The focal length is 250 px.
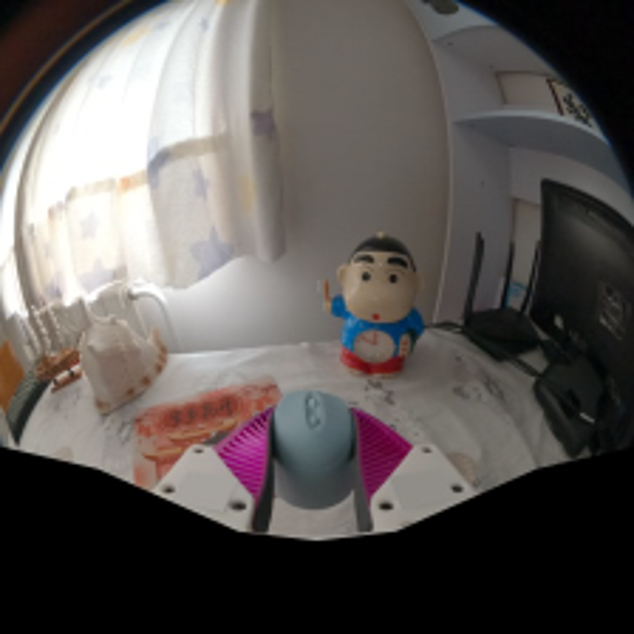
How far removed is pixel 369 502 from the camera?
65mm

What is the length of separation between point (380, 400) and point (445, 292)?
1.571 feet

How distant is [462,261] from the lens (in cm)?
63.0

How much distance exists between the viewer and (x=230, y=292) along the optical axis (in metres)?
0.675

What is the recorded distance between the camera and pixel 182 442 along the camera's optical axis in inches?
11.00

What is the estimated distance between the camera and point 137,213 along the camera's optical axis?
0.430m

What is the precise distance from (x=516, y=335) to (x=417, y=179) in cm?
46.5

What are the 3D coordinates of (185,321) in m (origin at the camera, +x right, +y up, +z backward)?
(-0.412, -0.016, -0.696)

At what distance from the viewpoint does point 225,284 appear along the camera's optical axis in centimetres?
66.0

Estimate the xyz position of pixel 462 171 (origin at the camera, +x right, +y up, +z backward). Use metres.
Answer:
(0.400, 0.399, -0.503)

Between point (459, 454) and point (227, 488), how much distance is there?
1.027 feet

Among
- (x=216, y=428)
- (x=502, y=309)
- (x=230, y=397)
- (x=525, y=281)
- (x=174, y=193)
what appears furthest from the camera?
(x=525, y=281)

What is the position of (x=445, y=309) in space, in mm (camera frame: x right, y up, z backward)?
(402, 19, -703)

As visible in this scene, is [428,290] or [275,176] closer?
[275,176]

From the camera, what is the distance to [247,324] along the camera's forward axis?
2.376 ft

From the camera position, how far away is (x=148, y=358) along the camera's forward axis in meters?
0.390

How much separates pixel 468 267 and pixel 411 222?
227 mm

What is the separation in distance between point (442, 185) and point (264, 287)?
0.586 meters

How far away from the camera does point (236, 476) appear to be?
0.076 m

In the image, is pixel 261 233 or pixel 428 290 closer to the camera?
pixel 261 233

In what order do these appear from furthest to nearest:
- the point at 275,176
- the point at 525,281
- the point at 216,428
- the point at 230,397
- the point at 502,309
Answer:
the point at 525,281 > the point at 502,309 > the point at 275,176 > the point at 230,397 > the point at 216,428

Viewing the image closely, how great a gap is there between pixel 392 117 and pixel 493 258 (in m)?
0.531

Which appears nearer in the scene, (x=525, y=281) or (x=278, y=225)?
(x=278, y=225)
